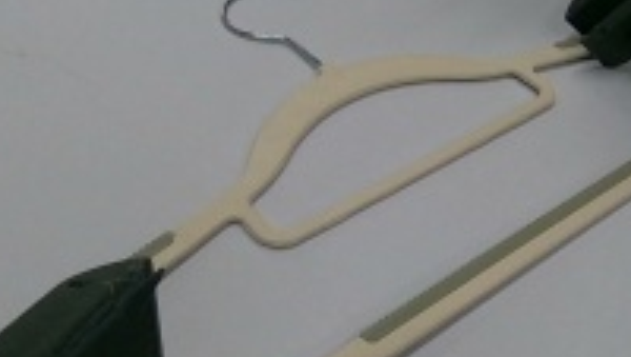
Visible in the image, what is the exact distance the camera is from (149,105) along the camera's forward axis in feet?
0.980

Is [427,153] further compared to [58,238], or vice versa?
[427,153]

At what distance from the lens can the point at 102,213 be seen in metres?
0.254

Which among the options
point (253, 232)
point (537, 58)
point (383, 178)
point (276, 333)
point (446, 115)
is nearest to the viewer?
point (276, 333)

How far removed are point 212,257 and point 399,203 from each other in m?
0.072

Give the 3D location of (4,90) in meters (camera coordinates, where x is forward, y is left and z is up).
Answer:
(0.306, 0.130, 0.036)

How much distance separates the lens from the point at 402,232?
24.7cm

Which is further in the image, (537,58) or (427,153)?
(537,58)

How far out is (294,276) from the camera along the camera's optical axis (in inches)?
9.19

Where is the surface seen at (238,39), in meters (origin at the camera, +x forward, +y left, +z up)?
(0.335, 0.035, 0.064)

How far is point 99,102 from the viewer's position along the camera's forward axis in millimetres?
300

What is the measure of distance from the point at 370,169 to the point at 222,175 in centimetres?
5.7

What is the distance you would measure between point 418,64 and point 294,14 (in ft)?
0.233

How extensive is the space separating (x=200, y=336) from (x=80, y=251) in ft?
0.185

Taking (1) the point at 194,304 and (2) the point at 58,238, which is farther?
(2) the point at 58,238

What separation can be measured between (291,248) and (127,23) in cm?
16.0

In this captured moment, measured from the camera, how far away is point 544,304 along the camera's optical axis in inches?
8.80

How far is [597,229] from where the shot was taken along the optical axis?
24.9cm

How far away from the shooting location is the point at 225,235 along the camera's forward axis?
24.7 centimetres

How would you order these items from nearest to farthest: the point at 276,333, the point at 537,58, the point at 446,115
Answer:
the point at 276,333 → the point at 446,115 → the point at 537,58

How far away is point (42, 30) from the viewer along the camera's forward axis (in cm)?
33.8

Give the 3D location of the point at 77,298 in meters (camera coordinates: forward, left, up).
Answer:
(0.084, 0.028, -0.015)

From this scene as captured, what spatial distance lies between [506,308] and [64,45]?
23.0 cm
